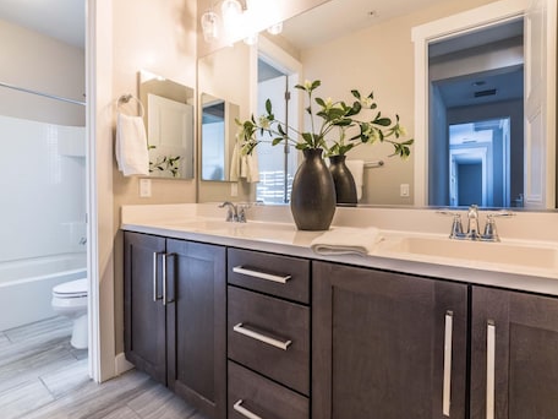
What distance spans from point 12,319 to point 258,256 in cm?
225

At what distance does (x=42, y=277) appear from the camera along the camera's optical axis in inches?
90.0

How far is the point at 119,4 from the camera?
1549mm

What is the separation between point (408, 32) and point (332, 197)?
80 centimetres

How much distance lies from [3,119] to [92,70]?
5.55 feet

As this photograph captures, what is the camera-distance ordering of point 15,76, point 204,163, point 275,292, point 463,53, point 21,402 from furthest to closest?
point 15,76
point 204,163
point 21,402
point 463,53
point 275,292

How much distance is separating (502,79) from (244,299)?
1.25 metres

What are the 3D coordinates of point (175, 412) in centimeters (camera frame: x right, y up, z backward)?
(-48, -93, -136)

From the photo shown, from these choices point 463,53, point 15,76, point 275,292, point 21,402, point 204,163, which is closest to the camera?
point 275,292

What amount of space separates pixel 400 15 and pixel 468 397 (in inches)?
55.8

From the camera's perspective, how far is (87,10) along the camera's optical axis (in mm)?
1460

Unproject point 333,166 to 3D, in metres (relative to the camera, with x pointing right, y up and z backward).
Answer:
(0.26, 0.21, -1.42)

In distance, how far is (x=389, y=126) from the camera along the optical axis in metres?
1.32

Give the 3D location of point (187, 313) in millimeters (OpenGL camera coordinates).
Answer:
(-396, -442, -1264)

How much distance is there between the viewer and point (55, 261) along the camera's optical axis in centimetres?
274

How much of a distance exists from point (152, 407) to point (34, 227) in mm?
2215

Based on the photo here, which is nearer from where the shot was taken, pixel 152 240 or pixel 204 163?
pixel 152 240

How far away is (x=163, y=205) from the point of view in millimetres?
1817

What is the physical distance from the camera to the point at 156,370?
1.44 m

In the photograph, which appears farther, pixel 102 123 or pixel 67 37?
pixel 67 37

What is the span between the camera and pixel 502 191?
110 cm

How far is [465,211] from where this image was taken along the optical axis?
1137 millimetres
